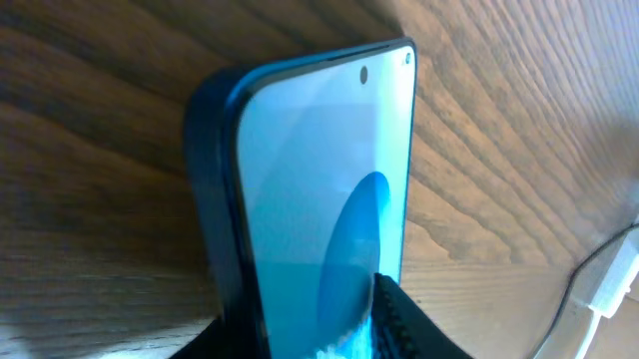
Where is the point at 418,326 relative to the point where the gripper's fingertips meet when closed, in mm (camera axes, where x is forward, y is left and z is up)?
(-28, -21, 3)

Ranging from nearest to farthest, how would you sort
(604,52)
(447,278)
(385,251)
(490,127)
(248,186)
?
(248,186) → (385,251) → (490,127) → (447,278) → (604,52)

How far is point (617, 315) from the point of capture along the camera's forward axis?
0.776 m

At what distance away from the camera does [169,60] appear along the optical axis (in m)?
0.063

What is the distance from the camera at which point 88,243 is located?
65 millimetres

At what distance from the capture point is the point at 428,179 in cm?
12.8

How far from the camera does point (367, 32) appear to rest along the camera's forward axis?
8.7 cm

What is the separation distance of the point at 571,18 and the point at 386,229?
0.143 meters

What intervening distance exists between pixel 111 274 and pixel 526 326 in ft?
1.178

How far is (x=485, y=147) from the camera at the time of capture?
14.6 cm

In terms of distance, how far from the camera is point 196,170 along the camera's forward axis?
0.217 ft

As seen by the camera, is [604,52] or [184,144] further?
[604,52]

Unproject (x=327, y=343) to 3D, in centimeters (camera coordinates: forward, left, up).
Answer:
(8.7, -0.2, -4.4)

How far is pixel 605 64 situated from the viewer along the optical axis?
0.199 m

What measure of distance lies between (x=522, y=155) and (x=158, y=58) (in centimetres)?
17.7

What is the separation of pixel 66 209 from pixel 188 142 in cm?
2.6

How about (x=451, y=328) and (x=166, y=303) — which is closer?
(x=166, y=303)

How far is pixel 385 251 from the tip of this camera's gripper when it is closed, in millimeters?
27

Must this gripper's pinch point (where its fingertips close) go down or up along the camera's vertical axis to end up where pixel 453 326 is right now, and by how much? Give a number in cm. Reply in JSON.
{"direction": "down", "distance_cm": 5.6}

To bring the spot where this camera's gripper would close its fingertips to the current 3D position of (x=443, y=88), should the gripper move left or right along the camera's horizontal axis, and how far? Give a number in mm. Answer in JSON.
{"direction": "right", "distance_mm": 44}

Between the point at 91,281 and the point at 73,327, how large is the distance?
1.1 centimetres

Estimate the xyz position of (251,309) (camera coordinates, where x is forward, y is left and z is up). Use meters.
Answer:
(0.064, 0.014, -0.026)

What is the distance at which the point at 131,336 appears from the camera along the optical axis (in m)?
0.077

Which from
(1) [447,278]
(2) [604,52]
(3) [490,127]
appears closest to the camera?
(3) [490,127]

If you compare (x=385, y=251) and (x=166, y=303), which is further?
(x=385, y=251)

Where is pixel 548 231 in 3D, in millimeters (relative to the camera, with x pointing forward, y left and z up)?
(245, -173, -40)

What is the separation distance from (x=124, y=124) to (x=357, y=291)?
0.073 m
